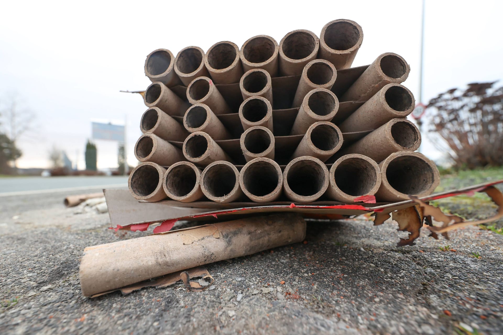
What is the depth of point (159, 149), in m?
0.273
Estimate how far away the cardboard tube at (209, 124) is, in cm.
27.5
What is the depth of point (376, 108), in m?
0.249
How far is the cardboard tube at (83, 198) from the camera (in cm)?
64.6
